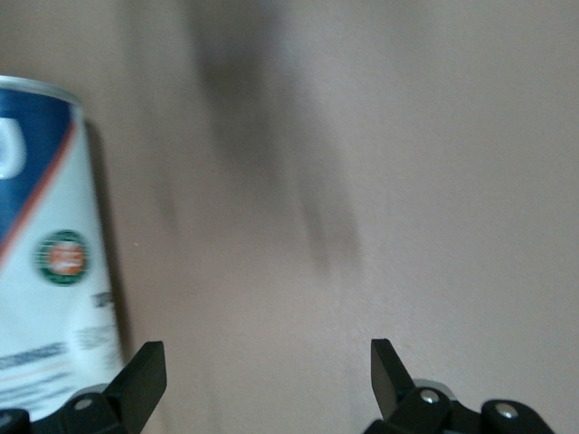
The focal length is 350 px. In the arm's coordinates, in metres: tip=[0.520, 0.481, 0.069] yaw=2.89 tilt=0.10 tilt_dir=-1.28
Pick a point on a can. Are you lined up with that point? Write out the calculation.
Can: at (45, 253)
Going straight down, the gripper lands at: (280, 305)
Gap right in the image: about -0.121 m
Gap up in the image: about 0.041 m
Image right, in the arm's axes = (cos(yaw), sin(yaw)) = (cos(2.89), sin(2.89)) = (-0.969, 0.249)
Image up, in the arm's axes = (-sin(yaw), cos(yaw)) = (-0.249, -0.969)
Move = gap right * image right + gap up * image up = -0.121 * (-0.969, 0.249) + 0.041 * (-0.249, -0.969) = (0.107, -0.070) m
Target = tip + move = (0.520, 0.481) + (0.107, -0.070) = (0.627, 0.411) m
Length of the move = sqrt(0.107^2 + (-0.070)^2) = 0.128 m
Lined up (within 0.02 m)? 0.128 >= 0.02, so no
